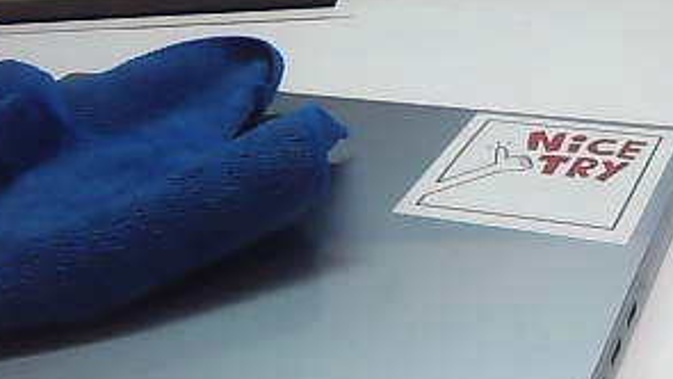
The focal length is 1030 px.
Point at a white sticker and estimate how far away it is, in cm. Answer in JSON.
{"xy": [580, 181], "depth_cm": 40.0}
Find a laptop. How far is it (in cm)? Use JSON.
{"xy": [391, 371], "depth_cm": 31.2}
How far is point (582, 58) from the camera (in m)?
0.548
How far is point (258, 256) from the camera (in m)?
0.372
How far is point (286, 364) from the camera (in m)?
0.318
